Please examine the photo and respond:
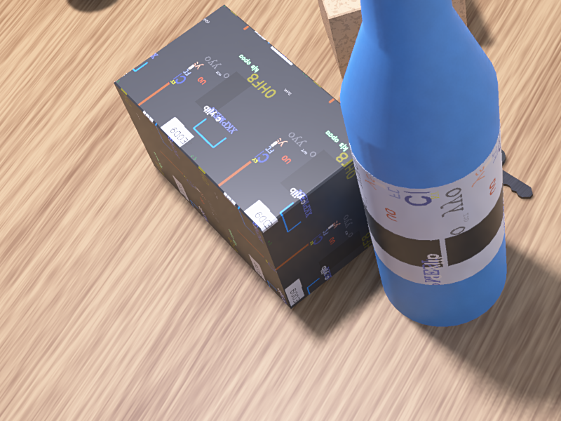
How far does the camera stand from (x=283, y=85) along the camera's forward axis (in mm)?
524

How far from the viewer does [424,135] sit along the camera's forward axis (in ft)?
1.319

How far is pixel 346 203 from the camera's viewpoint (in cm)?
51.1

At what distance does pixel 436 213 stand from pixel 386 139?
4.8cm

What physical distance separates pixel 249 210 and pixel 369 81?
111mm

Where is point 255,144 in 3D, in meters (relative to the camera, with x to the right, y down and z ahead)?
(-0.011, -0.030, 0.508)

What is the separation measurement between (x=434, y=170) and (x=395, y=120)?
0.028 metres

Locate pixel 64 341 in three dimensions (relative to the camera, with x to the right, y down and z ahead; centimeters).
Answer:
(-10.8, 6.5, 55.5)

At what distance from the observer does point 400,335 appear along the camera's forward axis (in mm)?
521

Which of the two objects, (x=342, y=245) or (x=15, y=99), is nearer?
(x=342, y=245)

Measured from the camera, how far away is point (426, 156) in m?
0.408

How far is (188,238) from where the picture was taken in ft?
1.887

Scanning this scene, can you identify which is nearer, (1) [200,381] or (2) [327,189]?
(2) [327,189]

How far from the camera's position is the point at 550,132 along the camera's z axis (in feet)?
1.864

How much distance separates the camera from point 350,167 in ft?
1.624
